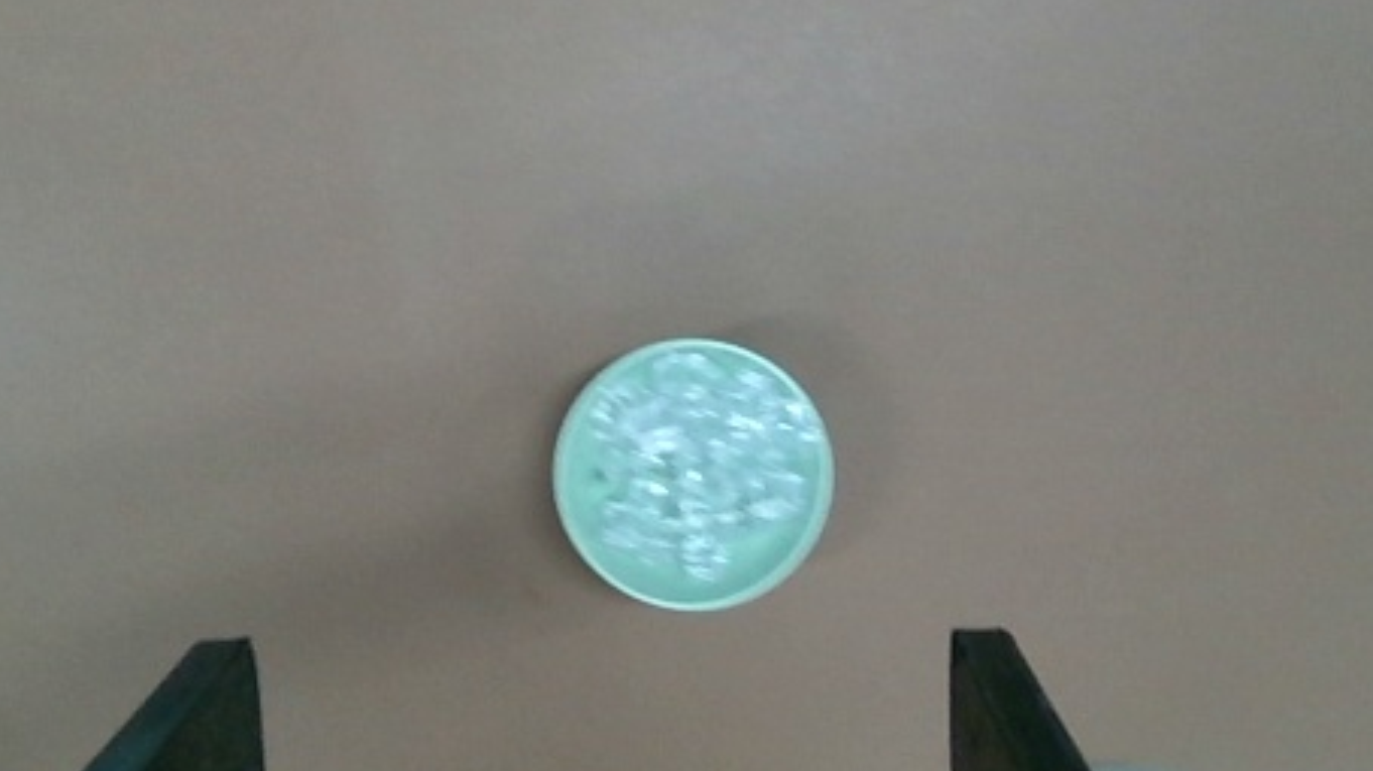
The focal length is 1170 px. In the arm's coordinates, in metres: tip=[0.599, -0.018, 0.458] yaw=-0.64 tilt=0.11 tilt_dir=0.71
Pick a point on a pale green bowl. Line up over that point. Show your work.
Pale green bowl: pixel (769, 554)
Spot straight below the gripper: (636, 333)
Offset right in the picture ≈ 0.066 m
Offset up in the picture ≈ -0.108 m
Picture right, in the arm's axes = (cos(yaw), sin(yaw)) = (cos(-0.64), sin(-0.64)) = (0.802, -0.597)
Picture up, in the arm's axes = (-sin(yaw), cos(yaw)) = (0.597, 0.802)
Move = offset right · picture right + offset up · picture up = 0.066 · (0.802, -0.597) + (-0.108) · (0.597, 0.802) = (-0.012, -0.126) m
Goal = tip + move = (0.599, -0.018) + (-0.012, -0.126) = (0.587, -0.144) m
Distance to move = √((-0.012)² + (-0.126)²) = 0.127 m
Lined up before the move (within 0.02 m)? 0.127 ≥ 0.02, so no
